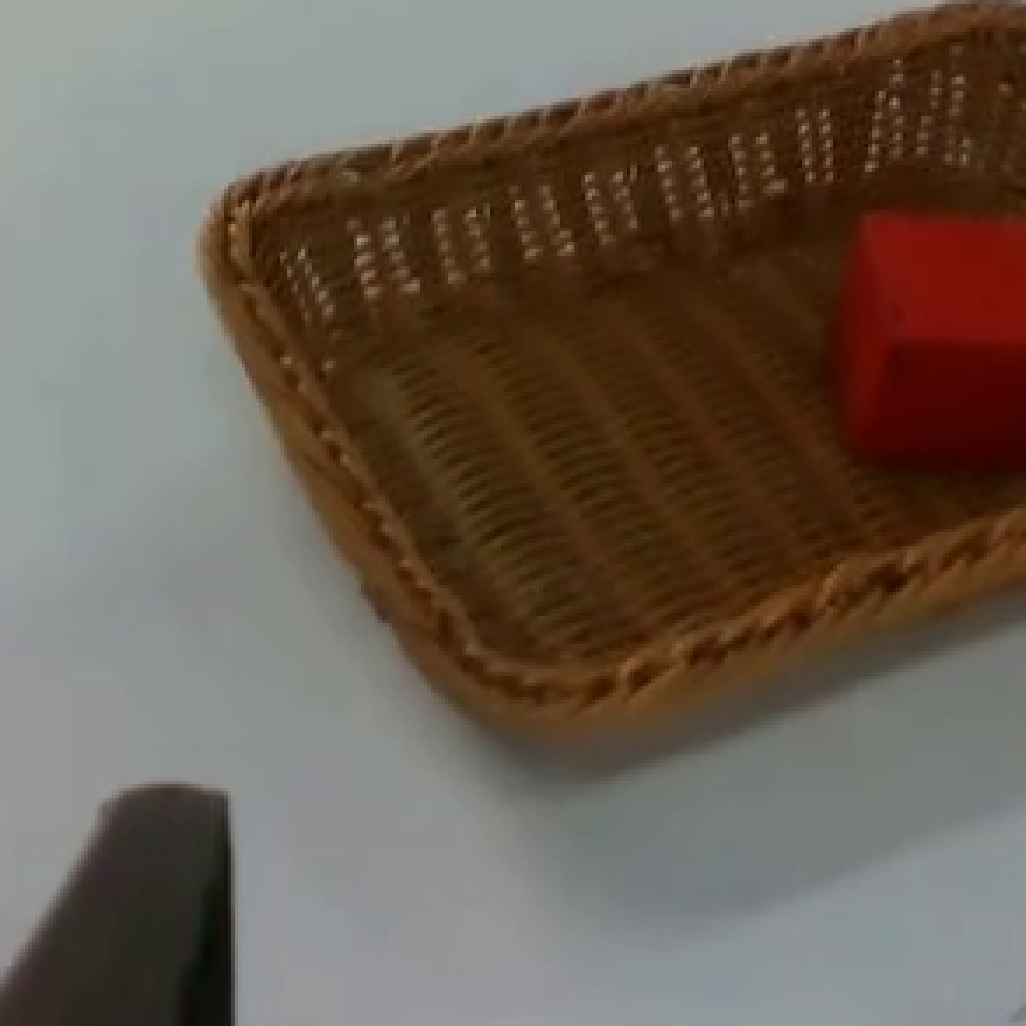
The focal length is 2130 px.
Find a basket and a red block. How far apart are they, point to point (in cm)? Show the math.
Basket: at (537, 330), depth ≈ 62.9 cm
Red block: at (957, 330), depth ≈ 55.9 cm
Difference in the image plane ≈ 10.1 cm
Depth difference = 62.9 - 55.9 = 7.0 cm
Distance = √(difference in the image plane² + depth difference²) = √(10.1² + 7.0²) = 12.3 cm
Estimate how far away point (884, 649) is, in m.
0.565
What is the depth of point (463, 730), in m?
0.542
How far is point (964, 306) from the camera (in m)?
0.566
